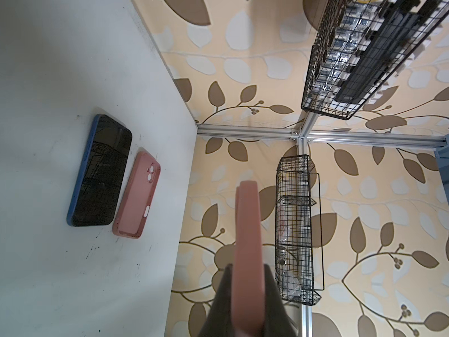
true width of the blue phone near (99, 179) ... 67 mm
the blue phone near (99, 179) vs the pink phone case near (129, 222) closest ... The blue phone
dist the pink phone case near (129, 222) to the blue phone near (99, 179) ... 106 mm
